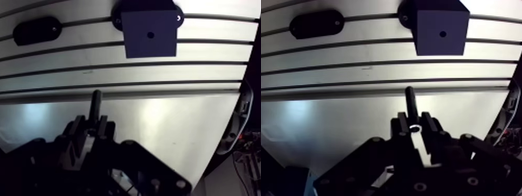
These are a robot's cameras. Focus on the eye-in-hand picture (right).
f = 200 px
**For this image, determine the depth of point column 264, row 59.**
37 centimeters

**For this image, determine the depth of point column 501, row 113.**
50 centimeters

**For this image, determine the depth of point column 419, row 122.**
17 centimeters

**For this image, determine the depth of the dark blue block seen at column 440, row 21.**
25 centimeters

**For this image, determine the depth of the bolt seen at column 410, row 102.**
18 centimeters

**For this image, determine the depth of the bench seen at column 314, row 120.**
51 centimeters

